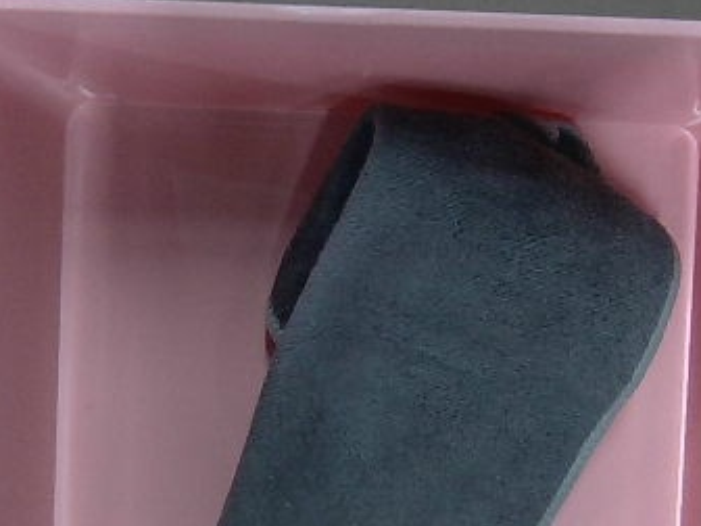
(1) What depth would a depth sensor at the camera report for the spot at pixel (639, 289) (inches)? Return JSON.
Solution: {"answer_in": 12.1}
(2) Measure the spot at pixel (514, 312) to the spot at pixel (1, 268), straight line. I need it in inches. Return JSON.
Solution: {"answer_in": 6.2}
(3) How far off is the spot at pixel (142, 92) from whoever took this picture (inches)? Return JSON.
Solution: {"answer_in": 13.0}
